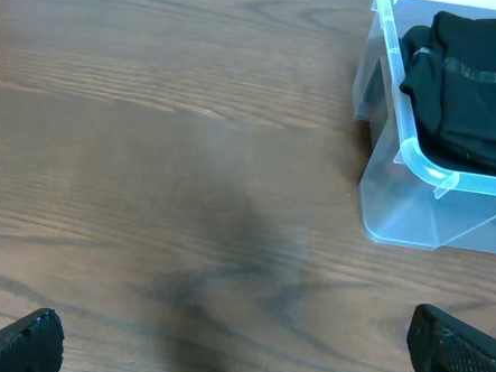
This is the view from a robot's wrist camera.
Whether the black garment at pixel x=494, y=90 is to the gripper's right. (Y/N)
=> Y
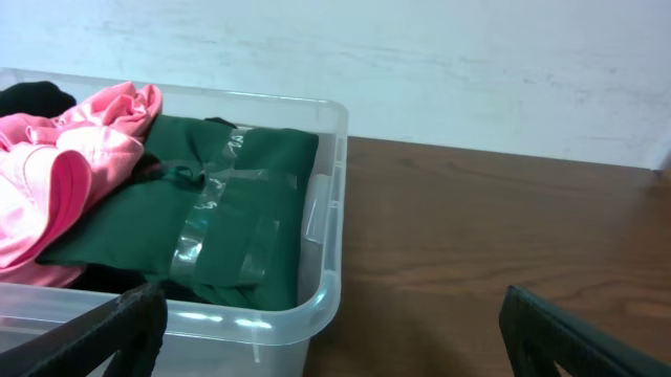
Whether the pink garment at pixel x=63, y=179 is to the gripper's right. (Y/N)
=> N
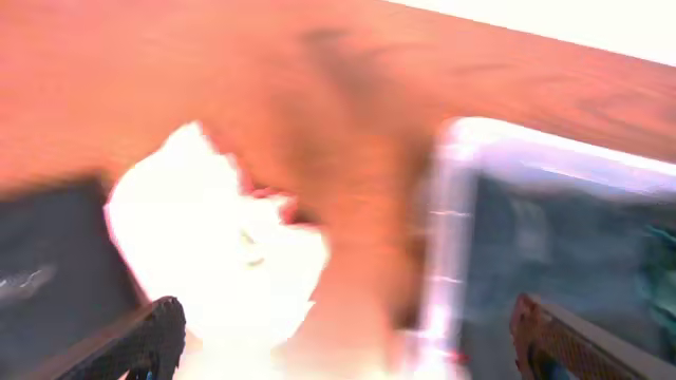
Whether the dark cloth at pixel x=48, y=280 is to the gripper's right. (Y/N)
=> N
